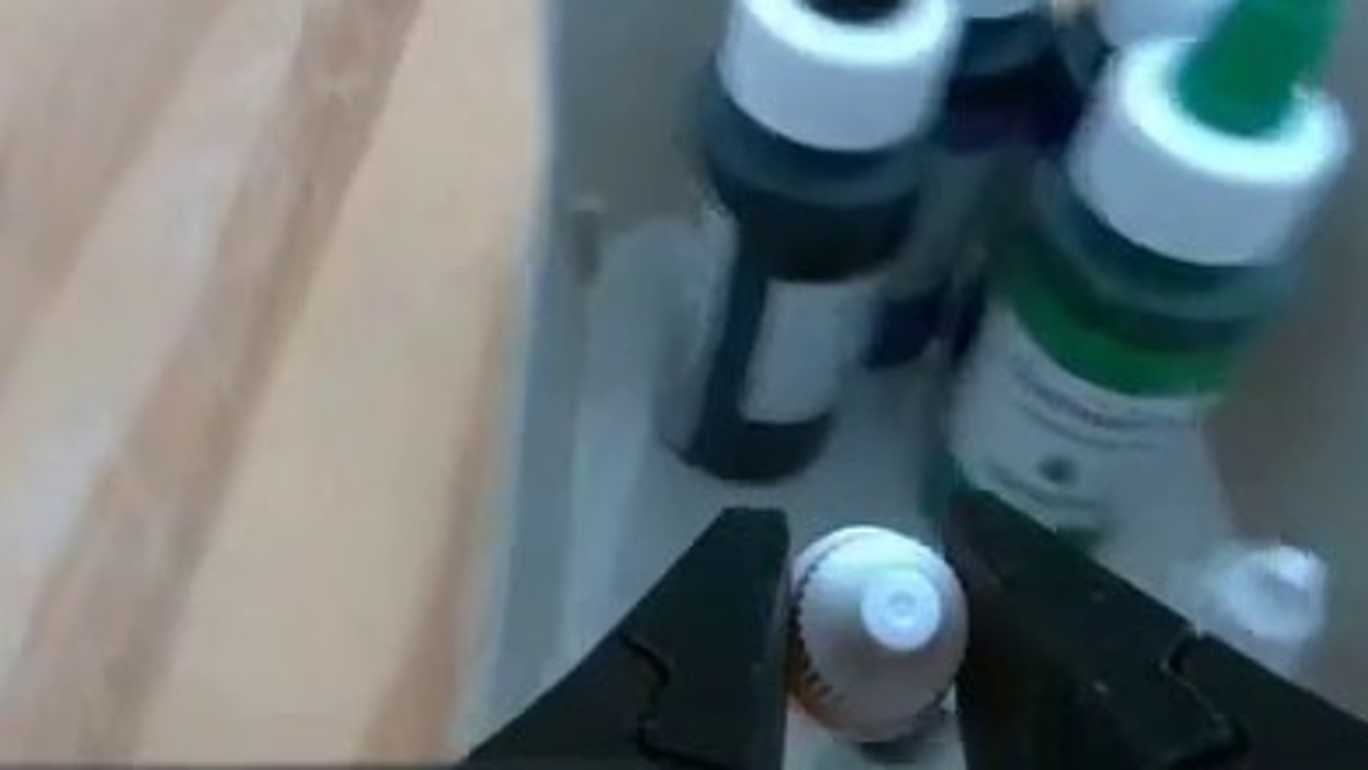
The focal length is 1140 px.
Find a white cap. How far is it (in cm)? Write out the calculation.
Pixel: (837, 85)
Opposite edges: (730, 21), (948, 74)
Size in the image = sqrt((948 - 730)^2 + (74 - 21)^2) = 224 px
Actual size: about 2.8 cm
Distance from the camera = focal length * actual size / size in the image = 1140 * 2.8 / 224 = 14.2 cm
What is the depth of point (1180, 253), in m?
0.139
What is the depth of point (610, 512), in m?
0.200
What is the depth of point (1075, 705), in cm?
6.8
